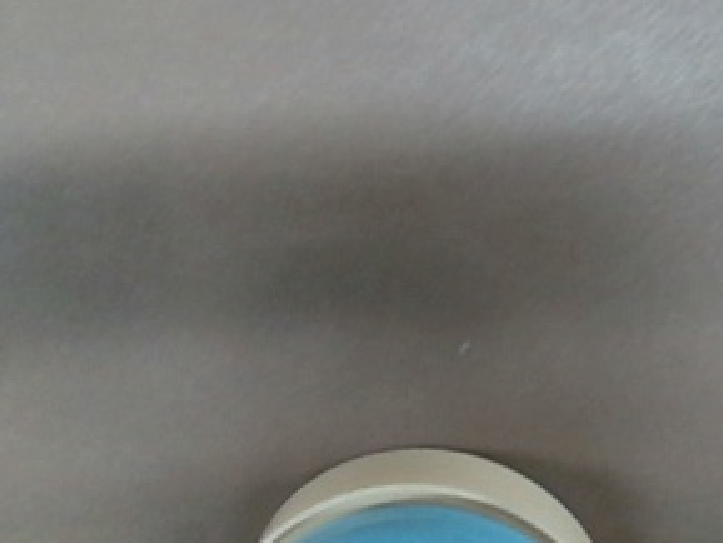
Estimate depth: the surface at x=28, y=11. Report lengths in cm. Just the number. 15.1
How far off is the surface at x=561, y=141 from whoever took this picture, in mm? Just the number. 142
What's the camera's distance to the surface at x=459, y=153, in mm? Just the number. 144
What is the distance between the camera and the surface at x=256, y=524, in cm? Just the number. 15.8
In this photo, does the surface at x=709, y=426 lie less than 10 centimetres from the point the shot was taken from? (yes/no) no
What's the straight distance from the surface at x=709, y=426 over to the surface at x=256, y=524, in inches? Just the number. 2.9
